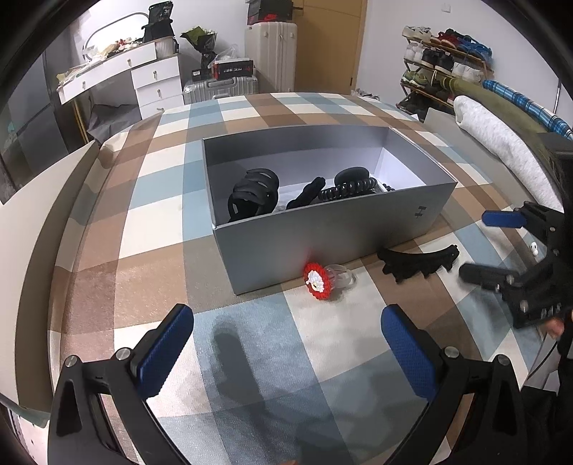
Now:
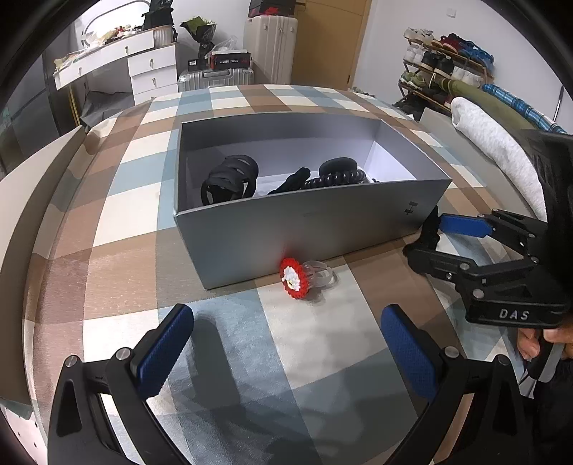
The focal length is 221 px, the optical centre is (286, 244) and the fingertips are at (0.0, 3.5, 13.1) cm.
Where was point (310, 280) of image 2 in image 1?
[333, 282]
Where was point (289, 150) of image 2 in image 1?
[304, 160]
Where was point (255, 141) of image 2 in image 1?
[272, 154]
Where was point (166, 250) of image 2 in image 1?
[194, 260]
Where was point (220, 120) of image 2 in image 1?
[238, 136]
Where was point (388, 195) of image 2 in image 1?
[399, 202]
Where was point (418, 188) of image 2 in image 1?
[427, 193]
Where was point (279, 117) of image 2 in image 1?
[294, 131]
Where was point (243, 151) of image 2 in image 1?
[263, 164]
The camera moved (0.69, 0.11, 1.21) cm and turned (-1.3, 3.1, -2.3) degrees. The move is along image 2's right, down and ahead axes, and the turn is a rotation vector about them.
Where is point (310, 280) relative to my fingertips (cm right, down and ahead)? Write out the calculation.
In image 1: (333, 282)
Lens distortion: small
Corrected for the turn = (333, 282) rotated by (1.3, -3.1, 2.3) degrees = (319, 278)
Shift in x = 319 − 310 = 9 px, too small to triangulate
Depth ≈ 12.8 cm
Right of the camera = (x − centre x) × depth ÷ focal length = (310 − 286) × 12.8 ÷ 221 = 1.4 cm
Down from the camera = (y − centre y) × depth ÷ focal length = (280 − 244) × 12.8 ÷ 221 = 2.1 cm
From the fingertips = (right, down, depth) − fingertips = (1.4, 2.1, 12.8) − (0.0, 3.5, 13.1) = (1.4, -1.4, -0.3) cm
Between the fingers? maybe
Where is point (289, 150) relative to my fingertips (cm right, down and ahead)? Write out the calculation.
In image 1: (304, 160)
Lens distortion: small
Corrected for the turn = (304, 160) rotated by (1.3, -3.1, 2.3) degrees = (296, 155)
Shift in x = 296 − 289 = 7 px, too small to triangulate
Depth ≈ 17.7 cm
Right of the camera ≈ 0.3 cm
Down from the camera ≈ -8.1 cm
From the fingertips = (right, down, depth) − fingertips = (0.3, -8.1, 17.7) − (0.0, 3.5, 13.1) = (0.3, -11.6, 4.6) cm
Between the fingers? no
